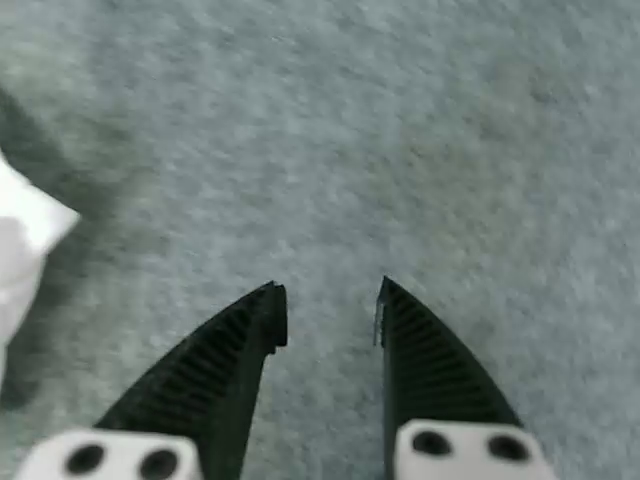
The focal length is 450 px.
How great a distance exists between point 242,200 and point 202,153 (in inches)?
0.99

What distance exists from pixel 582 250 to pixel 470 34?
116 mm

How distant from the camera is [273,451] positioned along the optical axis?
0.684 ft

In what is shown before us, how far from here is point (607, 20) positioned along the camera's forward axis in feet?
0.687

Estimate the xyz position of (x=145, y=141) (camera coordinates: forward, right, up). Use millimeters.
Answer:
(184, -68, 37)

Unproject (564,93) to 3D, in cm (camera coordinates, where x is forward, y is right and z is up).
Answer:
(21.0, 11.5, 6.5)

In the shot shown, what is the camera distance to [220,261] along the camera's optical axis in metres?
0.194

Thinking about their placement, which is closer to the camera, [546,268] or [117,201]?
[117,201]

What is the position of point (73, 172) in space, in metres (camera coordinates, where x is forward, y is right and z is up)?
(0.181, -0.095, 0.024)

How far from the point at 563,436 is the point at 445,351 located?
183mm

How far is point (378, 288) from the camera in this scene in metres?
0.207

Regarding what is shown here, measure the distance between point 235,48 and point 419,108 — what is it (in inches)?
3.25

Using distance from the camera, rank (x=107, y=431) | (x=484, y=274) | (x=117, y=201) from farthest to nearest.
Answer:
(x=484, y=274), (x=117, y=201), (x=107, y=431)

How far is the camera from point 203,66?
0.608 ft

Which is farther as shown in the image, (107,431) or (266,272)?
(266,272)

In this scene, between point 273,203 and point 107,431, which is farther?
point 273,203

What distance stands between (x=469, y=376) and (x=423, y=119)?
136 millimetres

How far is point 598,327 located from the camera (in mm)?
228

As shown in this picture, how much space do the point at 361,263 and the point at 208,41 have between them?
0.372 feet

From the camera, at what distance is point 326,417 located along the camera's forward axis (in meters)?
0.210

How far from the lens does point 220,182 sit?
191 mm

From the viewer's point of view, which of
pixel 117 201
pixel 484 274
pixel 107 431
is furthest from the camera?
pixel 484 274

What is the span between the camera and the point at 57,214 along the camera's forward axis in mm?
181
